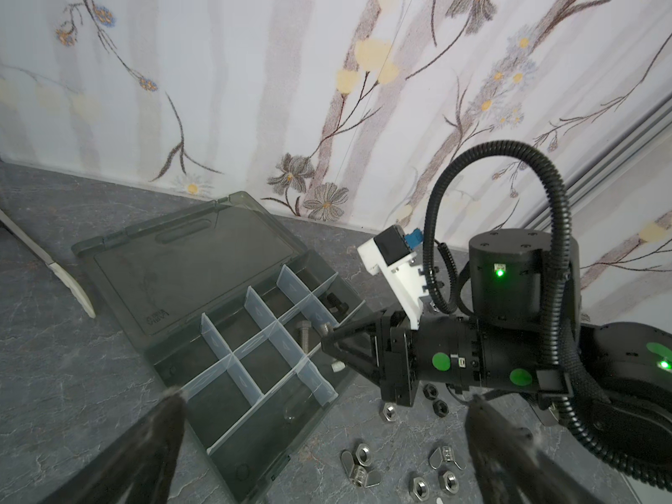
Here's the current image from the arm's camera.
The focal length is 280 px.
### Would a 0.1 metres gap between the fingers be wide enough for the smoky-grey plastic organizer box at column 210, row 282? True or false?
false

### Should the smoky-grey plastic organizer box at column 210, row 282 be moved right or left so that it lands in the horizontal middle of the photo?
right

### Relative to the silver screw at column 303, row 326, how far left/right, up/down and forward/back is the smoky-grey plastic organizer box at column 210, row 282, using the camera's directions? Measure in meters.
left: 0.150; up: 0.064; forward: 0.008

